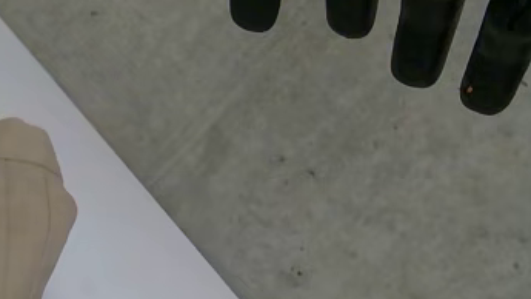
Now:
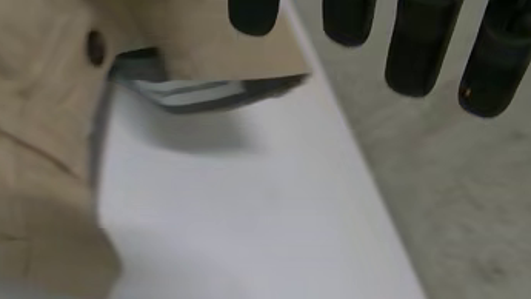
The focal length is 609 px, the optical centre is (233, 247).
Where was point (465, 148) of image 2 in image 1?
[243, 179]
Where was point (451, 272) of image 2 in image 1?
[264, 285]
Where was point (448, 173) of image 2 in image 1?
[236, 203]
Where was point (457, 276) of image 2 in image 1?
[270, 287]
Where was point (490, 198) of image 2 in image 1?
[275, 215]
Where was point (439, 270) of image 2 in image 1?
[254, 287]
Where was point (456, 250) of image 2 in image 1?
[262, 266]
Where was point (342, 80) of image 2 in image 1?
[122, 143]
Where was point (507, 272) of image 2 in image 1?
[306, 273]
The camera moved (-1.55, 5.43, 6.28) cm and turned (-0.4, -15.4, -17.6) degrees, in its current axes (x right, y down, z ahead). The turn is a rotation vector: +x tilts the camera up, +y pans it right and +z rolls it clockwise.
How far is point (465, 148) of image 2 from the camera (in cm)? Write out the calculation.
Match in image 1: (243, 179)
Lens distortion: small
Corrected for the turn = (243, 179) rotated by (0.4, 15.4, 17.6) degrees = (431, 204)
Parallax in y = 204 - 148 = 56 px
Pixels from centre = 204 - 247 = -43 px
Depth = (focal length * move down - pixels from centre * move ahead) / parallax = (609 * 5.43 - (-43) * 6.28) / 56 = (3306.87 - (-270.04)) / 56 = 3576.91 / 56 = 63.9 cm
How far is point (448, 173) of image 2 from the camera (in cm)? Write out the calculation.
Match in image 1: (236, 203)
Lens distortion: small
Corrected for the turn = (236, 203) rotated by (0.4, 15.4, 17.6) degrees = (416, 226)
Parallax in y = 226 - 173 = 53 px
Pixels from centre = 226 - 247 = -21 px
Depth = (focal length * move down - pixels from centre * move ahead) / parallax = (609 * 5.43 - (-21) * 6.28) / 53 = (3306.87 - (-131.88)) / 53 = 3438.75 / 53 = 64.9 cm
